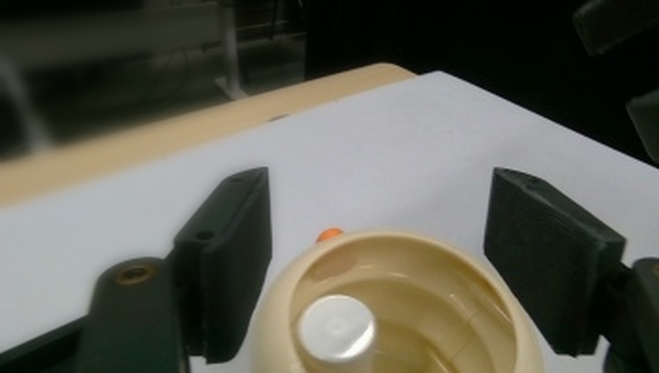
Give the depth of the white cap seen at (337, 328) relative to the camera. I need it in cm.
13.2 centimeters
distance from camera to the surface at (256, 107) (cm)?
49.7 centimeters
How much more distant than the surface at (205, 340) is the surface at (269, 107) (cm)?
42.4 centimeters
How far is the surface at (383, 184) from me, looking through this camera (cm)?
35.9 centimeters
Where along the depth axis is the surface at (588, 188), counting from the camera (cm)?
37.7 centimeters
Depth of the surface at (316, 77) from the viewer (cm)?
146.9 centimeters
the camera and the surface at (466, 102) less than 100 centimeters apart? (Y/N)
Y
